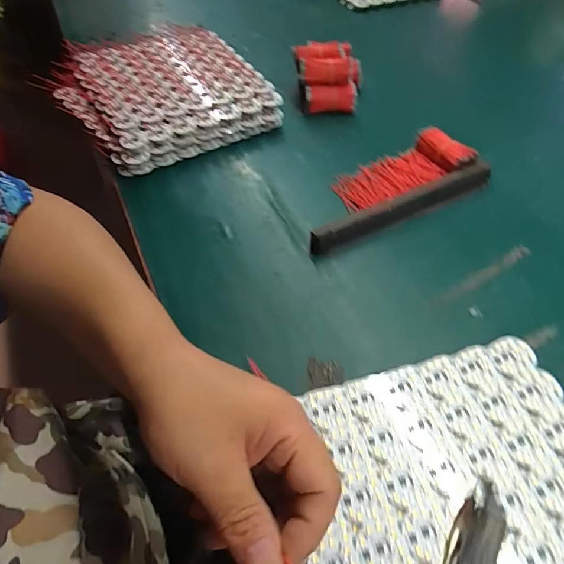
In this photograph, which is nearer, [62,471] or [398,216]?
[62,471]

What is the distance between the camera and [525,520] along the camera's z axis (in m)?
0.271

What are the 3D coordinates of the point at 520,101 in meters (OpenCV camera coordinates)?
(0.633, -0.478, 1.143)

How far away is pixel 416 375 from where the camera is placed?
33.6 centimetres

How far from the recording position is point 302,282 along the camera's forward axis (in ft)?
1.338

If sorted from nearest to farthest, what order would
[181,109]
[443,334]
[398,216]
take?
[443,334]
[398,216]
[181,109]

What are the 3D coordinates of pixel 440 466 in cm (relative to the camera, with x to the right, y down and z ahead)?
(10.7, 12.5, 29.2)

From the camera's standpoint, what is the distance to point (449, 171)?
1.628 ft

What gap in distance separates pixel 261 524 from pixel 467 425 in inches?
7.38

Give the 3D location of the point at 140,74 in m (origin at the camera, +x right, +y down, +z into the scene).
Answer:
(-0.197, -0.289, 0.598)

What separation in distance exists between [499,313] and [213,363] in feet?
0.923

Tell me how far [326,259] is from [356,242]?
0.039 metres

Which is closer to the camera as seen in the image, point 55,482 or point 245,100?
point 55,482

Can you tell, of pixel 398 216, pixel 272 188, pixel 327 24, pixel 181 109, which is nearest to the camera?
pixel 398 216

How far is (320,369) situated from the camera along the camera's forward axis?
0.349 meters

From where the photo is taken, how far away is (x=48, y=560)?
25.0 cm

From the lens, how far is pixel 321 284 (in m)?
0.404

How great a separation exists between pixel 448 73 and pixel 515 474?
3.474 ft

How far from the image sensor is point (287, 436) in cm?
19.9

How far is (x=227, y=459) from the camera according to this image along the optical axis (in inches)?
7.59

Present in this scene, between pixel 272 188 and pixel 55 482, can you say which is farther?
pixel 272 188

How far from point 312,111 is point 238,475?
1.787 feet

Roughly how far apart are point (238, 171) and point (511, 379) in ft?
1.207
